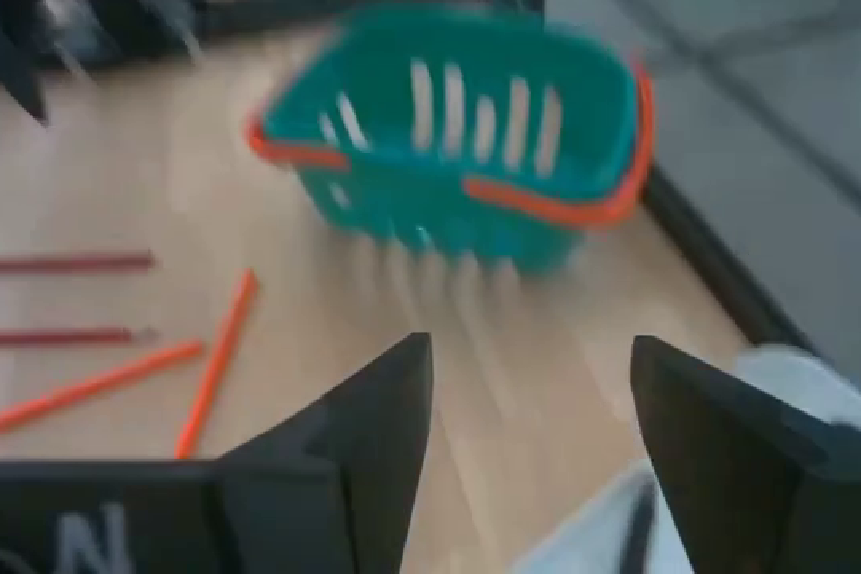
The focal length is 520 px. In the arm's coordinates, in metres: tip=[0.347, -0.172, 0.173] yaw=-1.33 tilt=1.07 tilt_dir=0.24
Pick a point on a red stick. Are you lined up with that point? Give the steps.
Red stick: pixel (131, 260)
Where the gripper would land if lowered vertically: (502, 571)
Offset right in the picture: about -0.255 m
Offset up in the picture: about 0.192 m
Picture right, in the arm's axes = (cos(yaw), sin(yaw)) = (cos(-1.33), sin(-1.33)) = (0.238, -0.971)
Picture up, in the arm's axes = (-sin(yaw), cos(yaw)) = (0.971, 0.238)
Move = offset right * picture right + offset up * picture up = -0.255 * (0.238, -0.971) + 0.192 * (0.971, 0.238) = (0.126, 0.293) m
Goal = tip + move = (0.347, -0.172) + (0.126, 0.293) = (0.473, 0.121) m
Distance to move = sqrt(0.126^2 + 0.293^2) = 0.319 m
Lined up (within 0.02 m)? 0.319 >= 0.02, so no
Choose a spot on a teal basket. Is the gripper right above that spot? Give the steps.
Teal basket: pixel (459, 128)
Where the gripper would land if lowered vertically: (502, 571)
Offset right in the picture: about -0.028 m
Offset up in the picture: about 0.315 m
Picture right, in the arm's axes = (cos(yaw), sin(yaw)) = (cos(-1.33), sin(-1.33)) = (0.238, -0.971)
Picture up, in the arm's axes = (-sin(yaw), cos(yaw)) = (0.971, 0.238)
Move = offset right * picture right + offset up * picture up = -0.028 * (0.238, -0.971) + 0.315 * (0.971, 0.238) = (0.299, 0.102) m
Goal = tip + move = (0.347, -0.172) + (0.299, 0.102) = (0.646, -0.070) m
Distance to move = sqrt(0.299^2 + 0.102^2) = 0.316 m
Lined up (within 0.02 m)? 0.316 >= 0.02, so no
